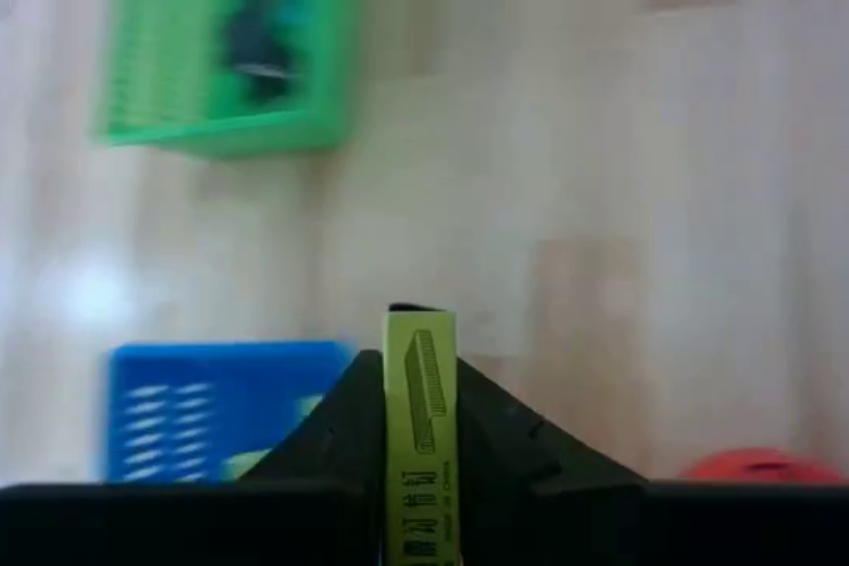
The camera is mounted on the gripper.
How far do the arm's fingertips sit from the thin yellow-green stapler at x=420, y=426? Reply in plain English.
The distance from the fingertips to the thin yellow-green stapler at x=420, y=426 is 0.029 m.
